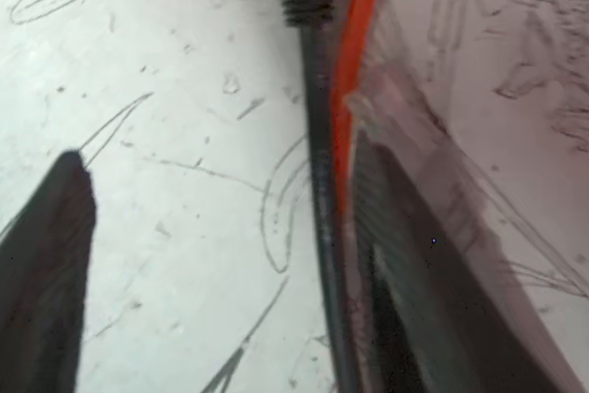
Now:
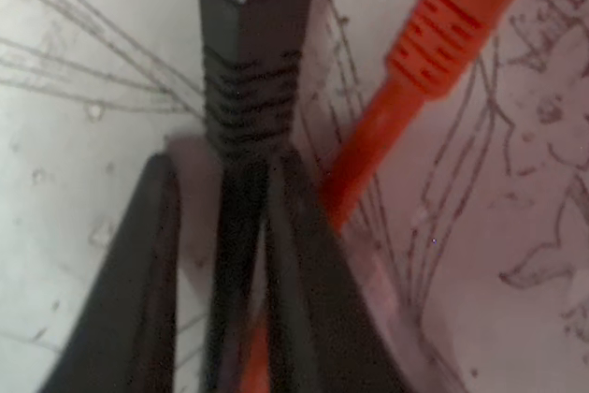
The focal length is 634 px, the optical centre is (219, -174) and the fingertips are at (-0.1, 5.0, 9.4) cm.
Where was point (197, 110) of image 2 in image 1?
out of view
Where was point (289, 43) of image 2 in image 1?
out of view
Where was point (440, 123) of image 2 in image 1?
out of view
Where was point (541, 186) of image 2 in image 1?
[508, 22]
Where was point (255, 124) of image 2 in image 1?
[309, 1]
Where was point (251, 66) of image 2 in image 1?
out of view
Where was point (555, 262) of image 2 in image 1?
[532, 77]
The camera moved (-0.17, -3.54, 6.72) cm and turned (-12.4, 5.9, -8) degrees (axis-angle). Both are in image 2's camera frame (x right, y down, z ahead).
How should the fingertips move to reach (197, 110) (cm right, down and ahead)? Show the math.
Match in image 1: out of view, so can't triangulate
Estimated depth ≈ 9.6 cm
Right of the camera ≈ -0.3 cm
Down from the camera ≈ 4.0 cm
From the fingertips = (right, down, depth) - fingertips = (-0.3, 4.0, 9.6) - (-0.1, 5.0, 9.4) = (-0.2, -1.0, 0.2) cm
If I closed now, would that point be between the fingertips? maybe
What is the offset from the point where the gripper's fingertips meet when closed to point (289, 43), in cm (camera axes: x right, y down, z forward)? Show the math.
Match in image 1: out of view, so can't triangulate
Estimated depth ≈ 8.7 cm
Right of the camera ≈ 1.0 cm
Down from the camera ≈ 2.8 cm
From the fingertips = (right, down, depth) - fingertips = (1.0, 2.8, 8.7) - (-0.1, 5.0, 9.4) = (1.1, -2.2, -0.7) cm
If I closed now, would that point be between the fingertips? no
